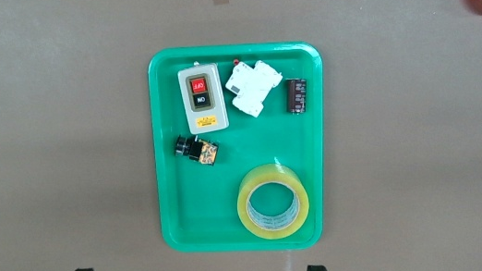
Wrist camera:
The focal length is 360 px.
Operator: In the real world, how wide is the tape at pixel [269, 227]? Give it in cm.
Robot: 10.8 centimeters
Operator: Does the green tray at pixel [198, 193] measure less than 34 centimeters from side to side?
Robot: yes
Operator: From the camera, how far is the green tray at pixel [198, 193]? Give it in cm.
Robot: 60.9 centimeters
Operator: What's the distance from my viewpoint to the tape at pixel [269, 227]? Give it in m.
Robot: 0.571 meters
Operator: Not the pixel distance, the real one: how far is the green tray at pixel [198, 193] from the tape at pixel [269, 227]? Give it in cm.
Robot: 13.0 centimeters
